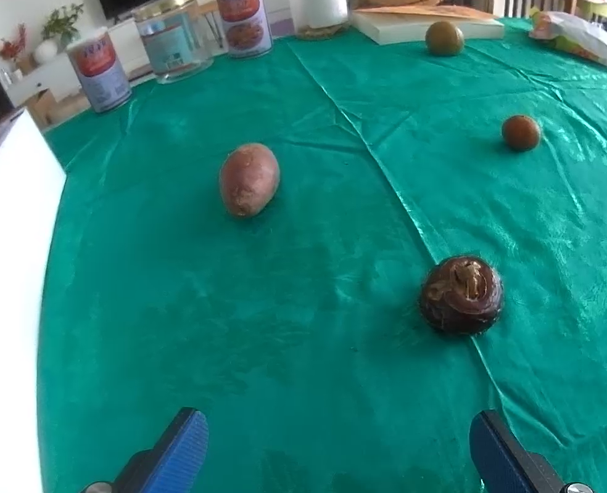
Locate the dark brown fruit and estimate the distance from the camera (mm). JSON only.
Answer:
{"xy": [459, 295], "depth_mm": 165}

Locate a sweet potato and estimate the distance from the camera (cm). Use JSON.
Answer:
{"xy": [247, 179], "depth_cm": 23.5}

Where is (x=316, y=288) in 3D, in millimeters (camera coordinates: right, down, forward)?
(7, 23, 209)

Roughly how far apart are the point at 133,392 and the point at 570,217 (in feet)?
0.970

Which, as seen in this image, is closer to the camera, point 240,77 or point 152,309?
point 152,309

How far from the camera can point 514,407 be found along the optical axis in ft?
0.472

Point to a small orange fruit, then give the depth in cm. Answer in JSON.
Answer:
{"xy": [521, 132], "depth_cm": 25.5}

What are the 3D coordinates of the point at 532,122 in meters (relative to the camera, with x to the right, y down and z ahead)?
(0.177, -0.107, 0.254)

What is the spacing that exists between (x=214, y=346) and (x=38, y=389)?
0.443ft

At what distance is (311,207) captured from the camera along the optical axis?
253 mm

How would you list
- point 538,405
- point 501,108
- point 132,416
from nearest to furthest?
point 538,405 → point 132,416 → point 501,108

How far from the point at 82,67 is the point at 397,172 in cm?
45.2

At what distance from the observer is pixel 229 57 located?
0.519 metres

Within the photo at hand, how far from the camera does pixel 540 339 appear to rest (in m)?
0.163

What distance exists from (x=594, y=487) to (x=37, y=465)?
11.75 inches

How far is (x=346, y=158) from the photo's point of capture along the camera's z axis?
0.935 feet

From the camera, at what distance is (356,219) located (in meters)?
0.239

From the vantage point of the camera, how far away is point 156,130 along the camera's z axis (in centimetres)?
38.6

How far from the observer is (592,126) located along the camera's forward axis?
288 millimetres
